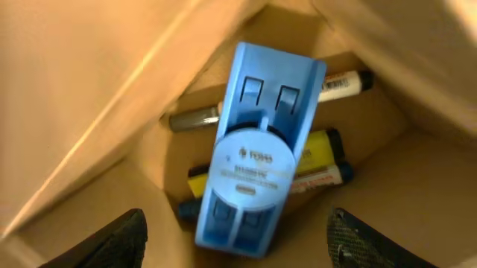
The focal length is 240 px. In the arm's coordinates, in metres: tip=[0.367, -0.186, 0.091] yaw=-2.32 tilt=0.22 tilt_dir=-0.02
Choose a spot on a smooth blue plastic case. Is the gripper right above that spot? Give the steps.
Smooth blue plastic case: pixel (257, 171)
Going straight down, the gripper lands at: (250, 164)
Gap right in the image ≈ 0.004 m
Gap up in the image ≈ -0.004 m
Image right, in the arm's axes = (cos(yaw), sin(yaw)) = (cos(-2.32), sin(-2.32)) = (-0.681, -0.732)
Image up, in the arm's axes = (-sin(yaw), cos(yaw)) = (0.732, -0.681)
Move = gap right * image right + gap up * image up = 0.004 * (-0.681, -0.732) + (-0.004) * (0.732, -0.681) = (-0.006, 0.000) m
New position = tip + move = (0.367, -0.186) + (-0.006, 0.000) = (0.361, -0.186) m
Distance to move = sqrt((-0.006)^2 + 0.000^2) = 0.006 m
Lined up (within 0.02 m)? 0.006 < 0.02, so yes
